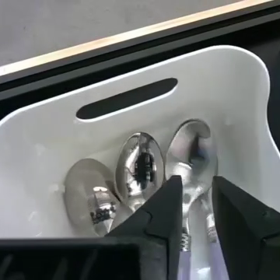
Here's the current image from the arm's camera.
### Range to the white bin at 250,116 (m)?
Roughly 0.130 meters.

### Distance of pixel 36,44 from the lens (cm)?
Roughly 117.3 centimeters.

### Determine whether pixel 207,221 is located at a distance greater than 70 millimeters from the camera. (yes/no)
Yes.

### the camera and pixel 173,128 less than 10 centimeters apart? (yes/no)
No.

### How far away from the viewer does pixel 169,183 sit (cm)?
Roughly 9.4 centimeters.

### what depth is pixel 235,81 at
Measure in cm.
Roughly 12.4 centimeters.

